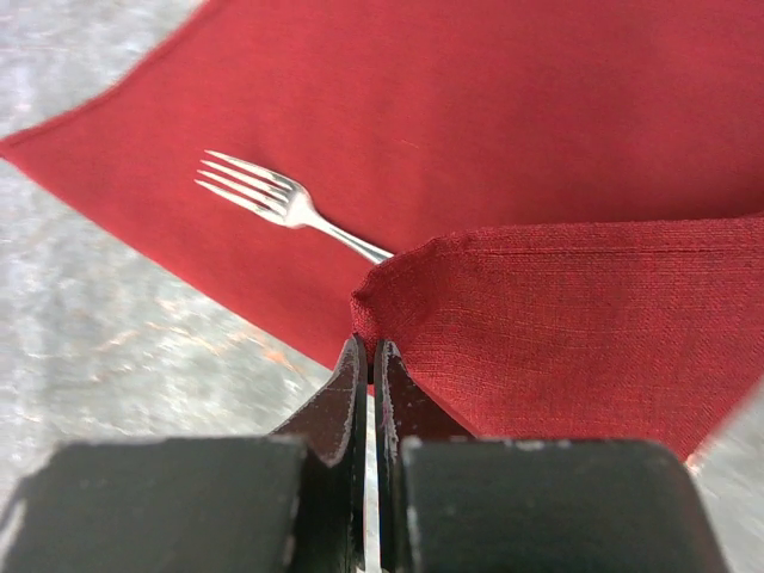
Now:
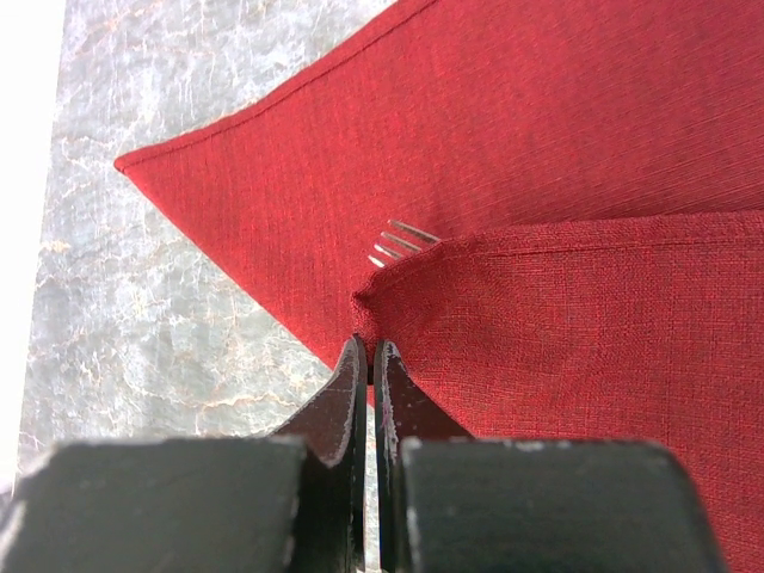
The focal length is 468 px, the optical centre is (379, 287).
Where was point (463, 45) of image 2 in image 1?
[260, 21]
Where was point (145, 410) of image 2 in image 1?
[44, 372]
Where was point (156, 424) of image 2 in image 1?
[55, 381]
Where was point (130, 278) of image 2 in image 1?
[21, 257]
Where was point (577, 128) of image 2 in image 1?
[334, 70]
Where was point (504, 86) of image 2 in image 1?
[288, 47]
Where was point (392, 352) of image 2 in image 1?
on the gripper
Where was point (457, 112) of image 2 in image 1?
[260, 70]
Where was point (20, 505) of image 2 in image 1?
on the gripper
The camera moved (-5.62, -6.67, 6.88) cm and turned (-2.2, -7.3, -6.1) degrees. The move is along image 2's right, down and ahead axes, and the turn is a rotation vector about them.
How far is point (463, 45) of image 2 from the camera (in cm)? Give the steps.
Same point in image 1: (260, 21)
Lens distortion: small
With the camera's turn undone = (260, 21) rotated by (2.2, 7.3, 6.1) degrees = (349, -6)
Shift in x = 349 - 463 = -114 px
Pixels from centre = 349 - 379 = -30 px
Depth = (focal length * move right - pixels from centre * move ahead) / shift = (468 * (-5.62) - (-30) * 6.88) / (-114) = (-2630.16 - (-206.4)) / (-114) = -2423.76 / (-114) = 21.3 cm
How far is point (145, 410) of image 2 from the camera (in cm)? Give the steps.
Same point in image 1: (44, 372)
Lens distortion: small
With the camera's turn undone = (44, 372) rotated by (2.2, 7.3, 6.1) degrees = (123, 318)
Shift in y = 318 - 410 = -92 px
Pixels from centre = 318 - 287 = 31 px
Depth = (focal length * move down - pixels from centre * move ahead) / shift = (468 * (-6.67) - 31 * 6.88) / (-92) = (-3121.56 - 213.28) / (-92) = -3334.84 / (-92) = 36.2 cm
